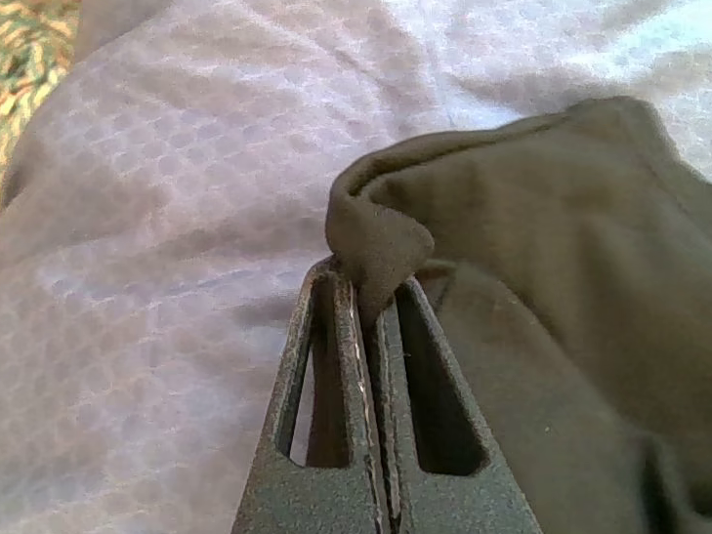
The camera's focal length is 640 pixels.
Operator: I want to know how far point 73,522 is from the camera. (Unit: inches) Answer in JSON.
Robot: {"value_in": 5.7}
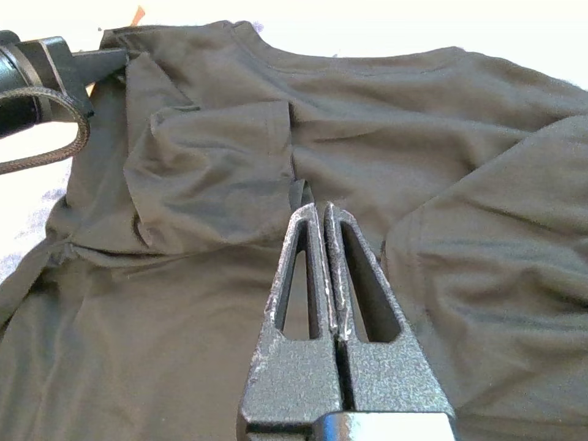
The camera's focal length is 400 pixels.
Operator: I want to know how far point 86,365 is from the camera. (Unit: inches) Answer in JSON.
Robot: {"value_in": 10.5}
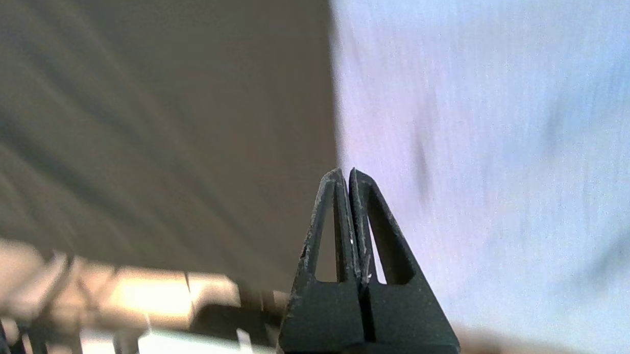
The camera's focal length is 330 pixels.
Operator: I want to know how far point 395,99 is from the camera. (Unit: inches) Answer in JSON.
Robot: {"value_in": 7.1}
